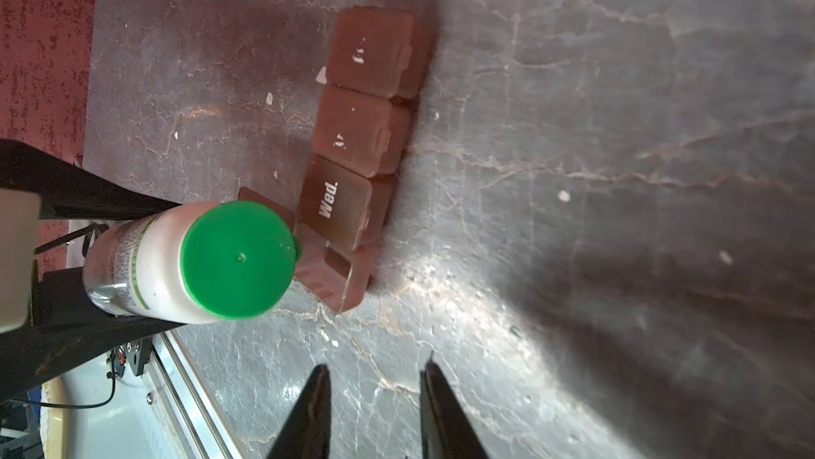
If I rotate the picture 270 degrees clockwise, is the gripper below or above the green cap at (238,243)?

above

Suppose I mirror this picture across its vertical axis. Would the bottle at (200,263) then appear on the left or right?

right

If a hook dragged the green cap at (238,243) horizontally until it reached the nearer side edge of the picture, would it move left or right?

left

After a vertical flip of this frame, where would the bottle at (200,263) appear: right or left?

left

